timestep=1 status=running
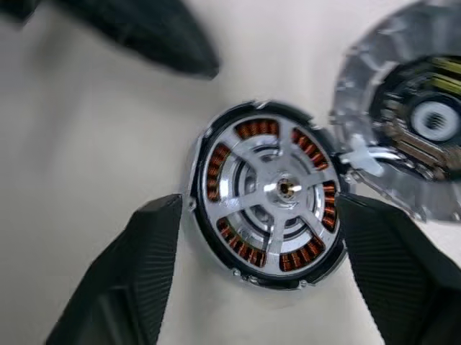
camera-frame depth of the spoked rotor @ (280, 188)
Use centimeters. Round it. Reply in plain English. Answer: Around 15 cm.
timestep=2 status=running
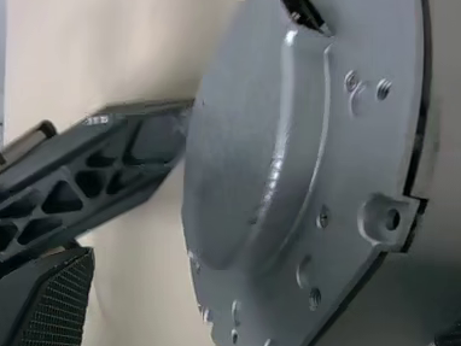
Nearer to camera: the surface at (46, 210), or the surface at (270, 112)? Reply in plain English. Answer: Pretty sure it's the surface at (270, 112).
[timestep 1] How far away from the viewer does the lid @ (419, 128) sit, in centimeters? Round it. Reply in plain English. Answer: It's 12 cm away.
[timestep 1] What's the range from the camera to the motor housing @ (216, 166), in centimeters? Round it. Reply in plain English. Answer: The depth is 14 cm.
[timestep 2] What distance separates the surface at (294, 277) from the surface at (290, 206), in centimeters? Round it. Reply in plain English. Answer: It's about 1 cm.
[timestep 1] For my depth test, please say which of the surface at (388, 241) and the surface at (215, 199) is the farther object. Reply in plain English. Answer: The surface at (215, 199) is further away.
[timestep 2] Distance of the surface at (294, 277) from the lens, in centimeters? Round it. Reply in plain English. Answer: It's roughly 8 cm from the lens.
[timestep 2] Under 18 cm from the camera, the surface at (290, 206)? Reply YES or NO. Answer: YES.
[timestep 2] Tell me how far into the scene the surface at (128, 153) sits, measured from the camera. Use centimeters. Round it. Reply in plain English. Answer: That's 13 cm.
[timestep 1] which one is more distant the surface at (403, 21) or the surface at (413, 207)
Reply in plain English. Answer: The more distant is the surface at (413, 207).
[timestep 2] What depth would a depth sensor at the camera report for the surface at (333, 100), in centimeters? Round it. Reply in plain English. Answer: Looks like 7 cm.
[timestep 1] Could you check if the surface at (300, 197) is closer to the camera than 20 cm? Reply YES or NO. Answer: YES.
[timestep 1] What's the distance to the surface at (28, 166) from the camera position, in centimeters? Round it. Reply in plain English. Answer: Roughly 13 cm from the viewpoint.
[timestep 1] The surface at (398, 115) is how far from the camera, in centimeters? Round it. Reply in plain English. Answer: 13 cm, roughly.
